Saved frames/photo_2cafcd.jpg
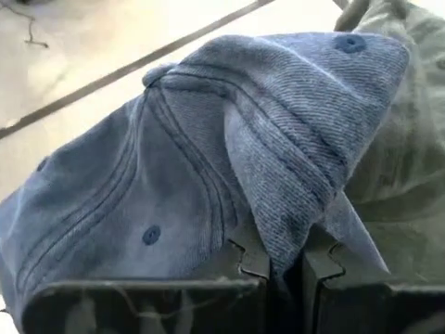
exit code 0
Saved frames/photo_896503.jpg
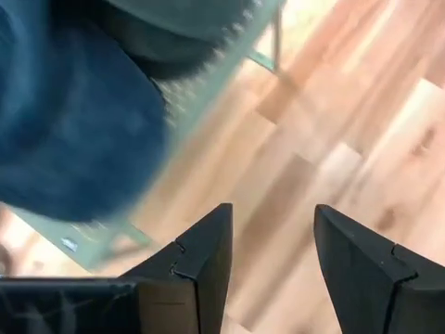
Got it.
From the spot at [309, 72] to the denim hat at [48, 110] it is 0.342 m.
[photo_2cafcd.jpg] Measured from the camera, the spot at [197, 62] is 0.104 m away.
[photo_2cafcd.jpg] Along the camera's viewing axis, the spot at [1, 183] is 1.650 m out.
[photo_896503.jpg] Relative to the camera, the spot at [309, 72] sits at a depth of 0.432 m.
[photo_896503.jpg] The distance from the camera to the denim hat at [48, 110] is 0.219 m.
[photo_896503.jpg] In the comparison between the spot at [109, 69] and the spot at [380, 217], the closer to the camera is the spot at [109, 69].
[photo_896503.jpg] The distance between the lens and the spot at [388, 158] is 0.397 m.
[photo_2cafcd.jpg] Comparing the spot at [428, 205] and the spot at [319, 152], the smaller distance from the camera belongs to the spot at [319, 152].
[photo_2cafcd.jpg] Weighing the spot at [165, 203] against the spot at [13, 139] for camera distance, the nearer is the spot at [165, 203].
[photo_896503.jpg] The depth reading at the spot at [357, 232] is 0.077 m.
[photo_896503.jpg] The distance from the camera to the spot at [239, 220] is 0.412 m.
